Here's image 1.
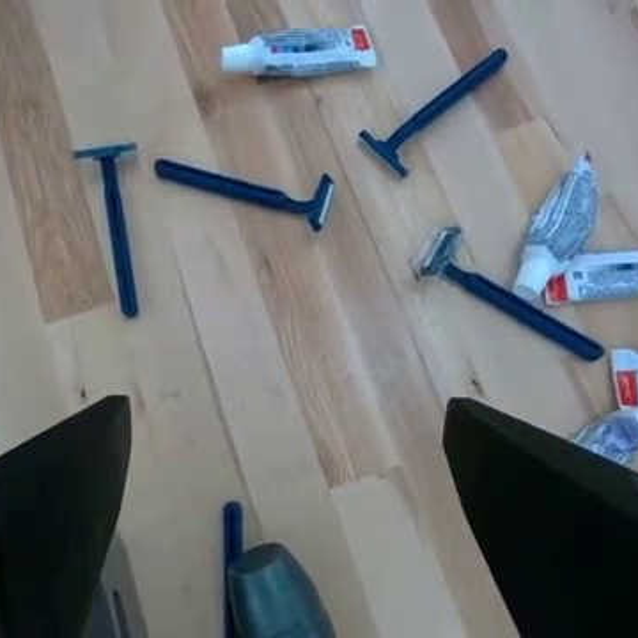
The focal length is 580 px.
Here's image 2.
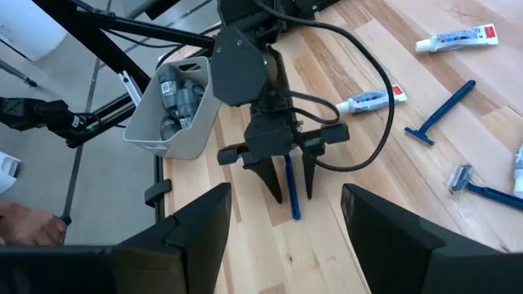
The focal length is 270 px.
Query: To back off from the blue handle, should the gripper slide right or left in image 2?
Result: left
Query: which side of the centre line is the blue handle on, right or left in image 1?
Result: left
